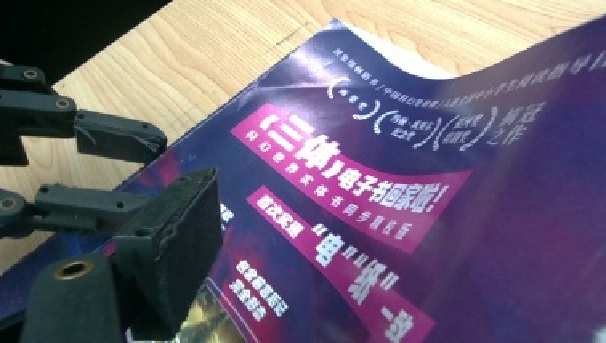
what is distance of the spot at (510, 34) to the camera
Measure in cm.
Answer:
19.6 cm.
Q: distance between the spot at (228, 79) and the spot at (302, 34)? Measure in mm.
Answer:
63 mm.
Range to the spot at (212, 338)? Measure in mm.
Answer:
128 mm.
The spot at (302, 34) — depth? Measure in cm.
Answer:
25.1 cm.
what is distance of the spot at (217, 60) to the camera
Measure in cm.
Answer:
26.5 cm.
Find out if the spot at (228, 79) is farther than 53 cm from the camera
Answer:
No.
